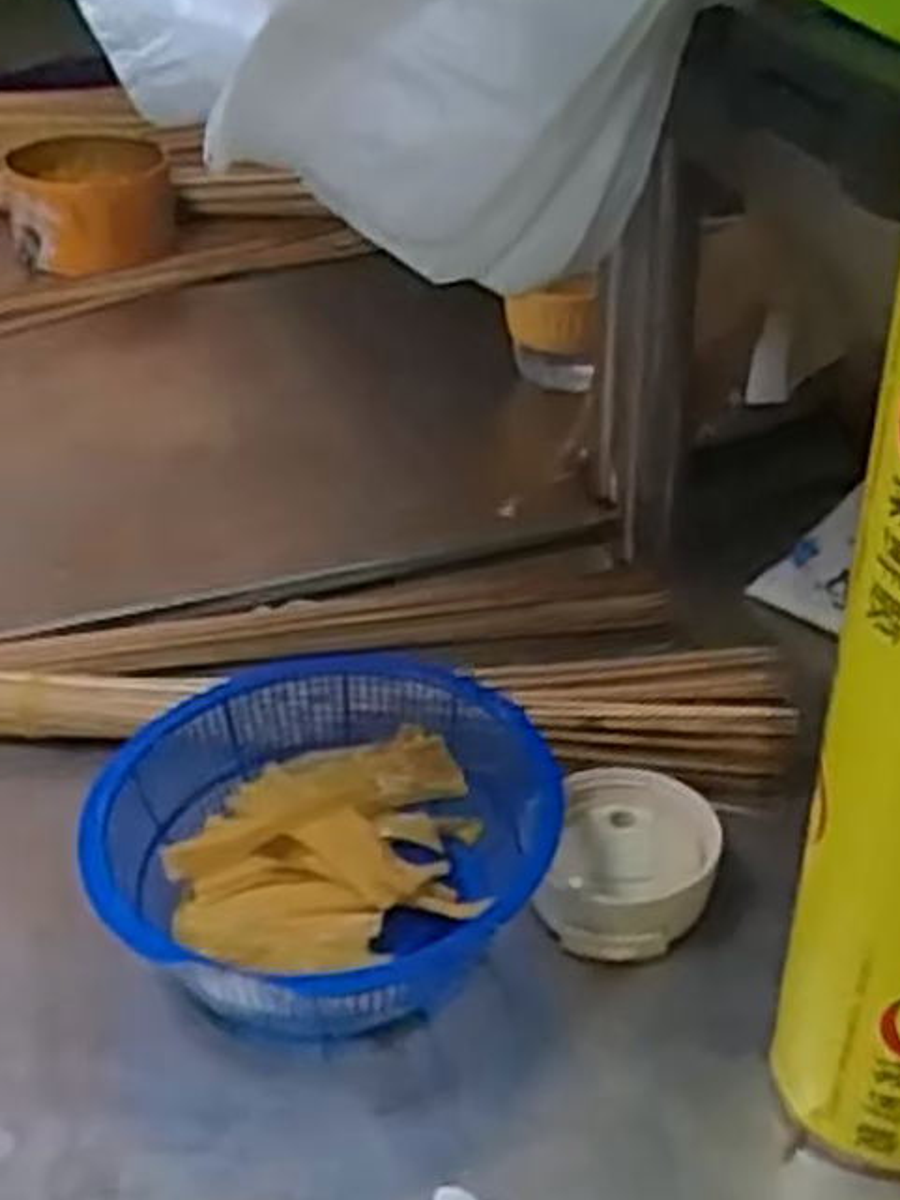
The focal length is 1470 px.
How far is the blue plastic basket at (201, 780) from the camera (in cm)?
60.2
